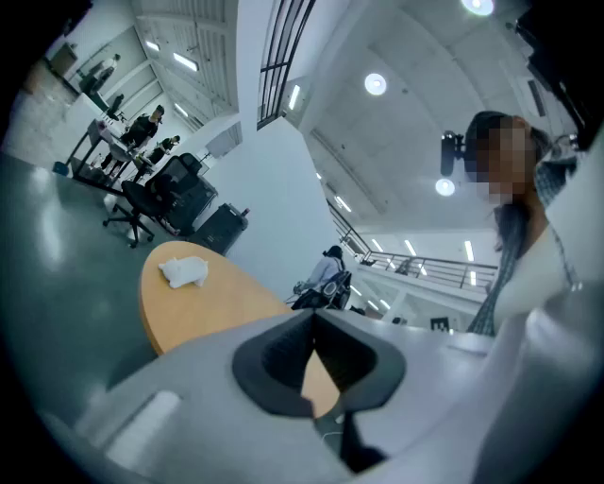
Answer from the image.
range pixel [184, 236] to the table at [226, 306] = 2.27 meters.
the table at [226, 306] z-depth = 0.42 meters.
greater camera distance (pixel [375, 169], pixel [243, 228]) = Pixel [375, 169].
pixel [255, 146] distance from viewpoint = 2.59 meters.
far object pixel [184, 236] vs pixel [375, 202] = Pixel [375, 202].
distance between pixel [375, 169] and pixel [337, 147] = 1.70 meters.
